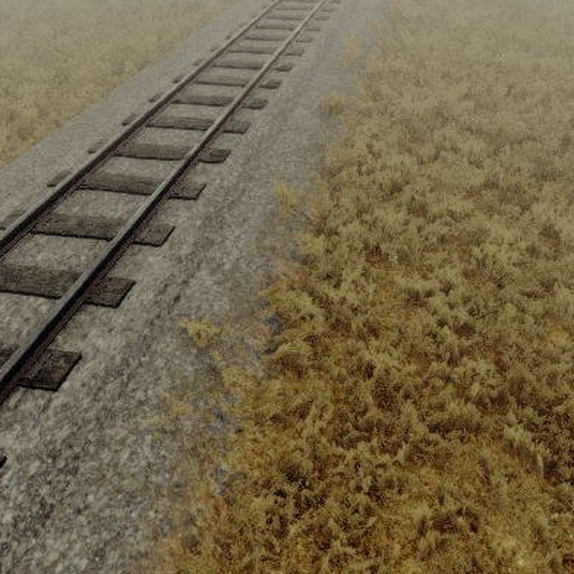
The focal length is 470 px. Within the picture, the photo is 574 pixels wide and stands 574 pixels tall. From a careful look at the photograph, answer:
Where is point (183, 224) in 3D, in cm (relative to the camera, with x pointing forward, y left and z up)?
(693, 144, 93)

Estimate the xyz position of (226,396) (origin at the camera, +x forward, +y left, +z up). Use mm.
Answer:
(5236, 591, -1090)

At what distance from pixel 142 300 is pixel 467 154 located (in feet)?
20.7

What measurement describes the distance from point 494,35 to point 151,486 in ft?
47.1

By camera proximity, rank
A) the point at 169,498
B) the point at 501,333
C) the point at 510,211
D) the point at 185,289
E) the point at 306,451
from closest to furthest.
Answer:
the point at 169,498 → the point at 306,451 → the point at 501,333 → the point at 185,289 → the point at 510,211

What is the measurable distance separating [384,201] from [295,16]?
30.6 feet

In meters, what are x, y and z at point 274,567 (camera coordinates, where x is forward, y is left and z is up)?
(4.54, 0.06, -2.38)

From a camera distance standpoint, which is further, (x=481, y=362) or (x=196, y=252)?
(x=196, y=252)

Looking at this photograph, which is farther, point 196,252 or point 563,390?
point 196,252

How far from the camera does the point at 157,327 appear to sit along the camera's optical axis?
582 cm

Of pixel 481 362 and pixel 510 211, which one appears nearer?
pixel 481 362

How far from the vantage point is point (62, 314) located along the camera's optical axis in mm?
5766

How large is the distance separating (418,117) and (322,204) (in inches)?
137

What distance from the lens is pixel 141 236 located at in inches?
265

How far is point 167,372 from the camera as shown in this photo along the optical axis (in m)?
5.40

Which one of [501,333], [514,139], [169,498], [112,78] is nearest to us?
[169,498]

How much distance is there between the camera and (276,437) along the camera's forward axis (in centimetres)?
527

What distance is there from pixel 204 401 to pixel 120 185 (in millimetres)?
4177

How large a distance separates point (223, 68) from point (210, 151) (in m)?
4.26

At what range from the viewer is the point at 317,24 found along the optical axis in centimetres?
1340

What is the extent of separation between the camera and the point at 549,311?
19.4ft

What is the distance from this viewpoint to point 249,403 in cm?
516

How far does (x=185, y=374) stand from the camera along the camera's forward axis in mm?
5362
